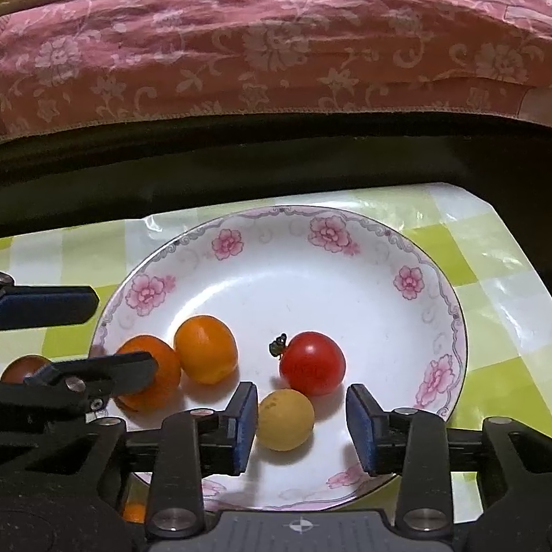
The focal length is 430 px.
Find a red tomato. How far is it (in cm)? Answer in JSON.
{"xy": [312, 364], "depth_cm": 18.6}
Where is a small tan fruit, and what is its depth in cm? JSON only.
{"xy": [284, 419], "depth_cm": 17.2}
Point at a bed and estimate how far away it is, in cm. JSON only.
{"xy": [278, 56], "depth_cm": 25.8}
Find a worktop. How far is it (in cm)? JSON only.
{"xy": [503, 286], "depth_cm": 24.4}
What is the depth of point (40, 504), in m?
0.052
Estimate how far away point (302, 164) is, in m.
0.300
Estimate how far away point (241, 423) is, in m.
0.109
